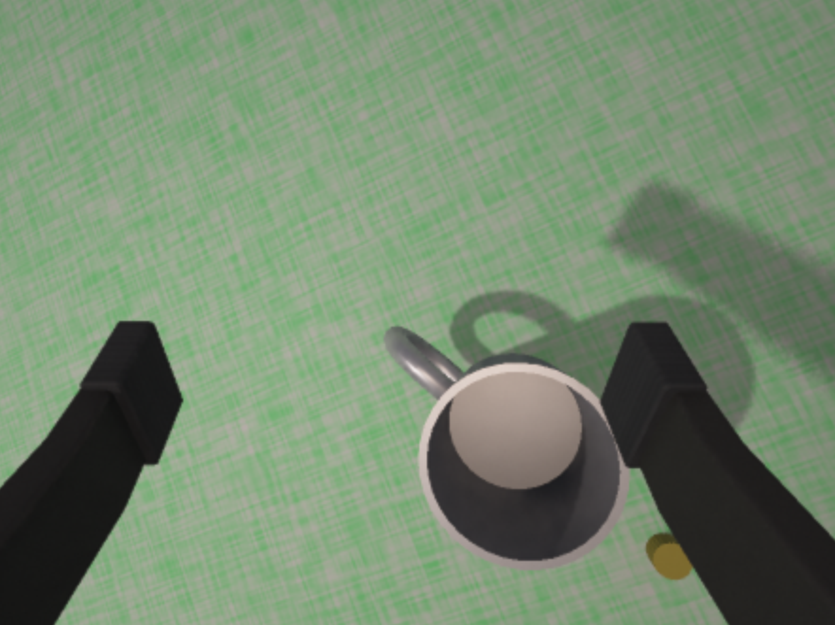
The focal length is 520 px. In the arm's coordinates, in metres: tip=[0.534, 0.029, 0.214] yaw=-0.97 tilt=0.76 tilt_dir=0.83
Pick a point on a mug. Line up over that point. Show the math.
Mug: at (514, 456)
Going straight down, the gripper lands at: (455, 345)
Error right in the image ≈ 0.030 m
Error up in the image ≈ -0.054 m
Image right, in the arm's axes = (cos(yaw), sin(yaw)) = (cos(-0.97), sin(-0.97)) = (0.565, -0.825)
Image up, in the arm's axes = (-sin(yaw), cos(yaw)) = (0.825, 0.565)
Move = error right * image right + error up * image up = 0.030 * (0.565, -0.825) + (-0.054) * (0.825, 0.565) = (-0.028, -0.055) m
Goal = tip + move = (0.534, 0.029) + (-0.028, -0.055) = (0.506, -0.026) m
Length of the move = sqrt((-0.028)^2 + (-0.055)^2) = 0.062 m
Lined up to begin with (within 0.02 m)? 0.062 >= 0.02, so no
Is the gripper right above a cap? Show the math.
Cap: at (667, 556)
Going straight down, the gripper lands at: (455, 345)
Error right in the image ≈ 0.096 m
Error up in the image ≈ -0.094 m
Image right, in the arm's axes = (cos(yaw), sin(yaw)) = (cos(-0.97), sin(-0.97)) = (0.565, -0.825)
Image up, in the arm's axes = (-sin(yaw), cos(yaw)) = (0.825, 0.565)
Move = error right * image right + error up * image up = 0.096 * (0.565, -0.825) + (-0.094) * (0.825, 0.565) = (-0.023, -0.132) m
Goal = tip + move = (0.534, 0.029) + (-0.023, -0.132) = (0.511, -0.103) m
Length of the move = sqrt((-0.023)^2 + (-0.132)^2) = 0.134 m
Lined up (within 0.02 m)? 0.134 >= 0.02, so no
